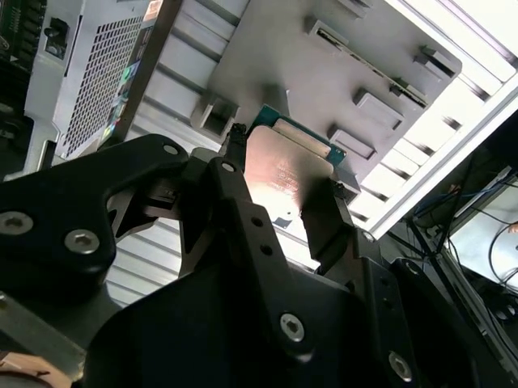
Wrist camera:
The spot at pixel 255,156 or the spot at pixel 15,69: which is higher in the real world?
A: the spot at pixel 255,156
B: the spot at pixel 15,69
A
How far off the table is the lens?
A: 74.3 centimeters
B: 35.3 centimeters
B
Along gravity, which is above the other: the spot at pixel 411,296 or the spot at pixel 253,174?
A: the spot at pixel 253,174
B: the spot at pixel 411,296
B
